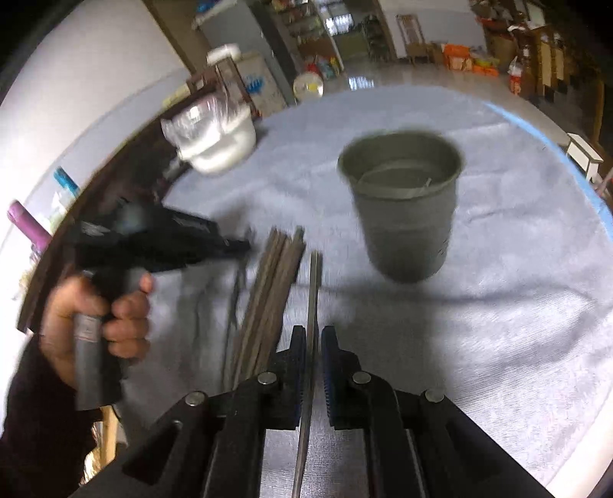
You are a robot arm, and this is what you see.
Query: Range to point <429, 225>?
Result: 0.126 m
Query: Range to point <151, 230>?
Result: 0.139 m
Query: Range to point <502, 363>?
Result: 0.118 m
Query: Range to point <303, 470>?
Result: 0.125 m
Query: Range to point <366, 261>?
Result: 0.207 m
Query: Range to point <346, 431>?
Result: 0.137 m
